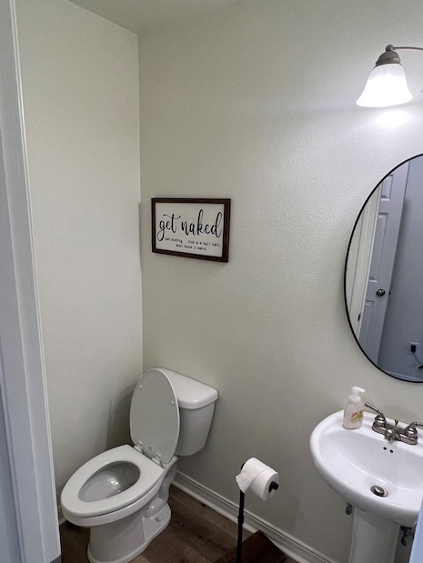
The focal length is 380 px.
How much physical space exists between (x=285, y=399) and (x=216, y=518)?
84 centimetres

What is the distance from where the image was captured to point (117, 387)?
2.16 m

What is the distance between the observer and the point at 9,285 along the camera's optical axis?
581 mm

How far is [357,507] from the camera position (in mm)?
1259

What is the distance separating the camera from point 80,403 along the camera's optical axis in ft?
6.43

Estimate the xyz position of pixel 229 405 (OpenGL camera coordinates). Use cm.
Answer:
(9, -63, -192)

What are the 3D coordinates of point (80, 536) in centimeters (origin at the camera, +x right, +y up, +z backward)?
(-67, -130, -187)

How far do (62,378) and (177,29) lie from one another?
1749 millimetres

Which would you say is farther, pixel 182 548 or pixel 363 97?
pixel 182 548

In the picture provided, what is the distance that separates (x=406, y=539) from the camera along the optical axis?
4.59 feet

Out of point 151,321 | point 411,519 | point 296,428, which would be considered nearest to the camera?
point 411,519

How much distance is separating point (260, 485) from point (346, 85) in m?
1.56

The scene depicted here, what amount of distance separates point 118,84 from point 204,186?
2.23 ft

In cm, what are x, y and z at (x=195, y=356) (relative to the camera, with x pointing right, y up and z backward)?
(-9, -40, -202)

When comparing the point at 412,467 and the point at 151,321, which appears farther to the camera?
the point at 151,321

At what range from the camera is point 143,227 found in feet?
6.98

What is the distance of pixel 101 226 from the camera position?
1939mm

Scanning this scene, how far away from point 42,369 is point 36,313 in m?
0.11

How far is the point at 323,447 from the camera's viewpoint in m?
1.38

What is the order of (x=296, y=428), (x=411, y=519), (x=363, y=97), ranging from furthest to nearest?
(x=296, y=428), (x=363, y=97), (x=411, y=519)

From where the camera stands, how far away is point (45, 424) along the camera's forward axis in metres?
0.68

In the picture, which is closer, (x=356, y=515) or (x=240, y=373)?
(x=356, y=515)

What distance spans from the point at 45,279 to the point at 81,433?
86 centimetres
